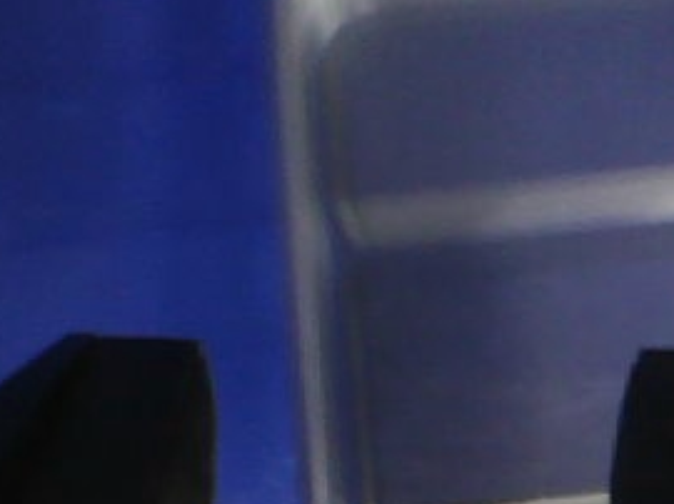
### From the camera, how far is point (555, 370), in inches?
~8.4 inches

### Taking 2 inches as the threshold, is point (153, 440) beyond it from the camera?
yes

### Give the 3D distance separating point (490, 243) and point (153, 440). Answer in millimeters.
~131 millimeters

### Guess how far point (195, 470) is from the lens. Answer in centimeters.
~10.6 centimeters

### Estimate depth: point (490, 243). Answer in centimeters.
~21.7 centimeters

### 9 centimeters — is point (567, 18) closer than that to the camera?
no

